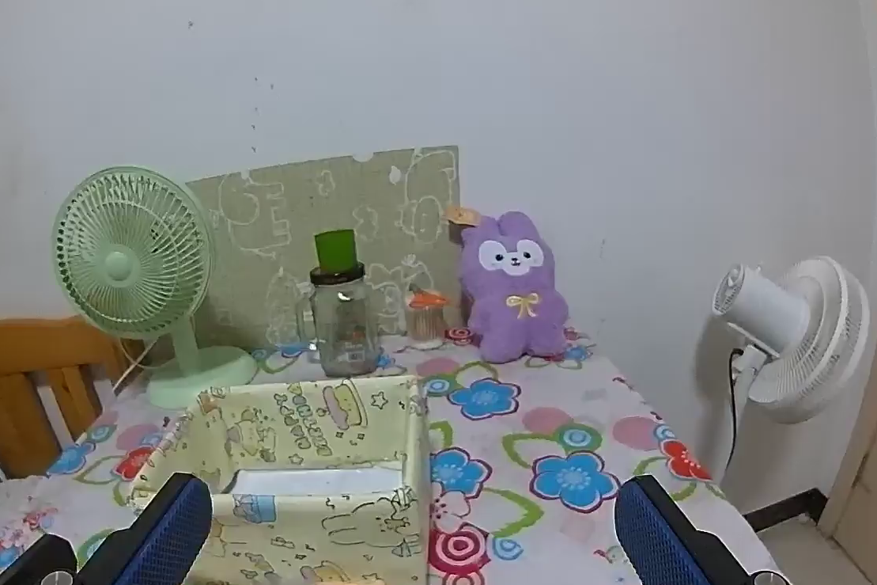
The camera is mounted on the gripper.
- In the picture, would the purple plush rabbit at pixel (519,313) be moved right or left to get to the green lid at pixel (334,245)?
- Left
- To bring the green desk fan at pixel (132,241) to the pale yellow fabric box at pixel (326,424), is the motion to the right or to the left in the image?
- Right
- Is the purple plush rabbit at pixel (519,313) less than 30 centimeters wide from edge to edge?
- Yes
- Tell me whether the green lid at pixel (334,245) needs to go down or up in the image to reach the pale yellow fabric box at pixel (326,424).
- Down
